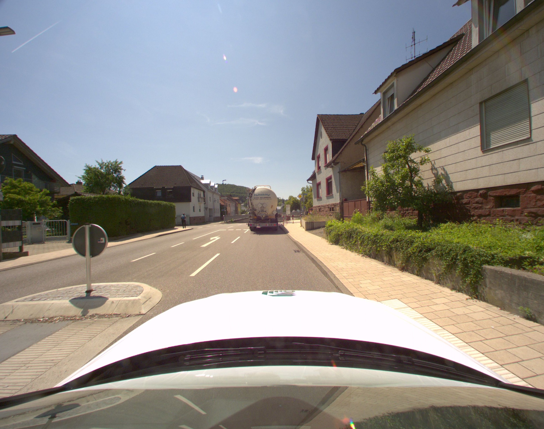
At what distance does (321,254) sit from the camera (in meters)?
6.75

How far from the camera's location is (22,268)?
20.6 feet

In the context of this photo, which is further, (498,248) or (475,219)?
(475,219)

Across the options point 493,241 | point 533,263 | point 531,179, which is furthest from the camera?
point 531,179

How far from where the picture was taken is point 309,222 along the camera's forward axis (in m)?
15.6

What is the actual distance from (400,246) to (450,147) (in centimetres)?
424

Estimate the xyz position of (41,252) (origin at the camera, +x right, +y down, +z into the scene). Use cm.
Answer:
(-1015, 170, 883)

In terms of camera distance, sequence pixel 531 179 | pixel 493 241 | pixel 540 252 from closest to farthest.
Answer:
pixel 540 252, pixel 493 241, pixel 531 179

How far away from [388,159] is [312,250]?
14.5 ft

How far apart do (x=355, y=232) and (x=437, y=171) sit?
3.45 metres

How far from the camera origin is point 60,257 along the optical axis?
769 centimetres

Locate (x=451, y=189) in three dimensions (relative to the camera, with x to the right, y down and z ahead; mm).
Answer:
(5573, -760, 6450)

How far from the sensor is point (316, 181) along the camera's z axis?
2287 cm

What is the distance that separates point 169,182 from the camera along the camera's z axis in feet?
120

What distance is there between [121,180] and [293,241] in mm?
23004

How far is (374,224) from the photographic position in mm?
9122

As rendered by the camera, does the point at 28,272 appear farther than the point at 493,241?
Yes

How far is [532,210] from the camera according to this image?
4.52m

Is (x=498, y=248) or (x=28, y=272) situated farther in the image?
(x=28, y=272)

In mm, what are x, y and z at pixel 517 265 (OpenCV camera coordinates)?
(3619, 776, 3048)

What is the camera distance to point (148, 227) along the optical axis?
16599 mm

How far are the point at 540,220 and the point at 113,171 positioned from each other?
31.0m

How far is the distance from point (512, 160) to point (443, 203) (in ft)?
6.91
